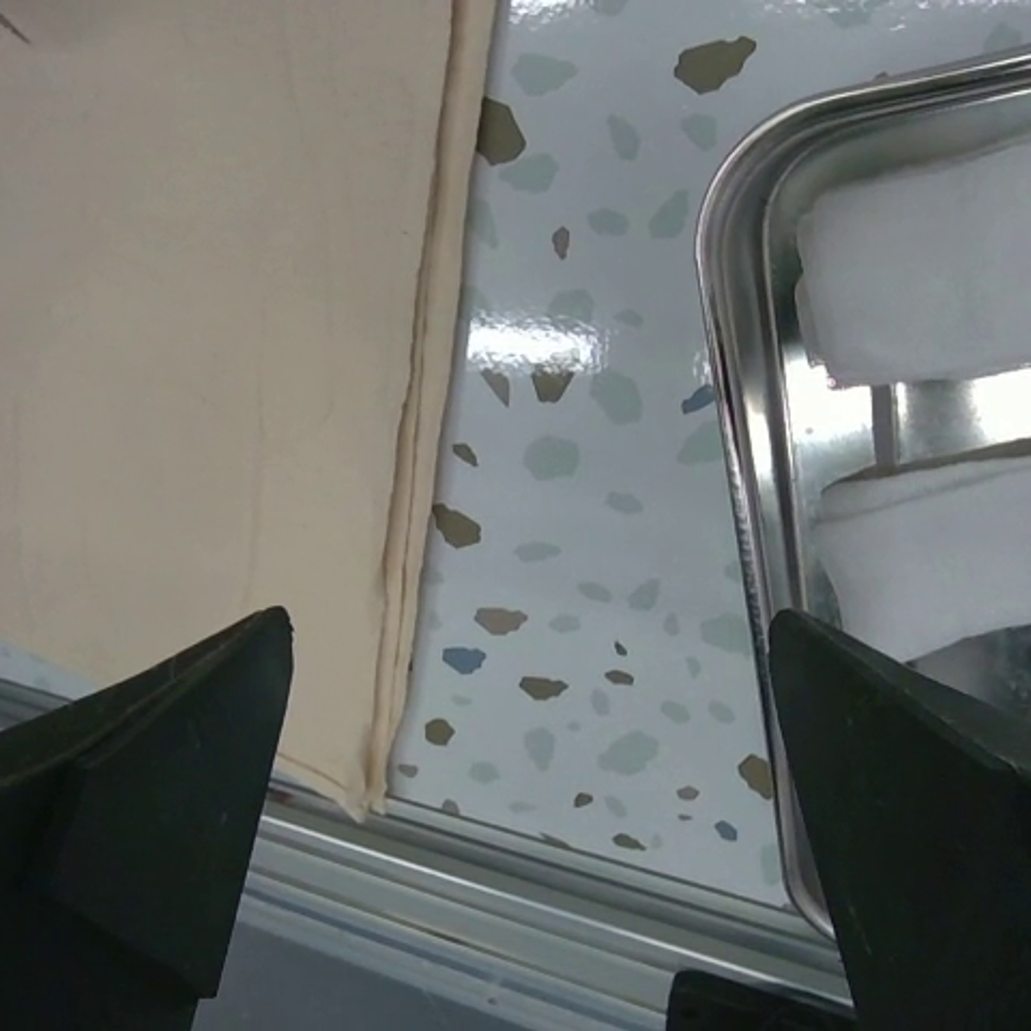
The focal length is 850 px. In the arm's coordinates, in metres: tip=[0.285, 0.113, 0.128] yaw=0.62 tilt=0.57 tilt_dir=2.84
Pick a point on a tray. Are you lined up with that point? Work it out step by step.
Tray: pixel (800, 434)
Where the gripper would land: (678, 430)
Offset right in the image ≈ 0.035 m
Offset up in the image ≈ 0.003 m
Image right, in the arm's axes = (cos(yaw), sin(yaw)) = (cos(0.62), sin(0.62)) = (0.814, 0.581)
Image up, in the arm's axes = (-sin(yaw), cos(yaw)) = (-0.581, 0.814)
Move = offset right × image right + offset up × image up = 0.035 × (0.814, 0.581) + 0.003 × (-0.581, 0.814) = (0.027, 0.023) m
Target = tip + move = (0.285, 0.113) + (0.027, 0.023) = (0.312, 0.136) m
Distance to move = √(0.027² + 0.023²) = 0.035 m
Lined up (within 0.02 m)? 0.035 ≥ 0.02, so no
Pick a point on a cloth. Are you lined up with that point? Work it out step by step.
Cloth: pixel (989, 263)
Where the gripper would land: (678, 430)
Offset right in the image ≈ 0.072 m
Offset up in the image ≈ 0.053 m
Image right, in the arm's axes = (cos(yaw), sin(yaw)) = (cos(0.62), sin(0.62)) = (0.814, 0.581)
Image up, in the arm's axes = (-sin(yaw), cos(yaw)) = (-0.581, 0.814)
Move = offset right × image right + offset up × image up = 0.072 × (0.814, 0.581) + 0.053 × (-0.581, 0.814) = (0.028, 0.085) m
Target = tip + move = (0.285, 0.113) + (0.028, 0.085) = (0.313, 0.198) m
Distance to move = √(0.028² + 0.085²) = 0.089 m
Lined up (within 0.02 m)? 0.089 ≥ 0.02, so no
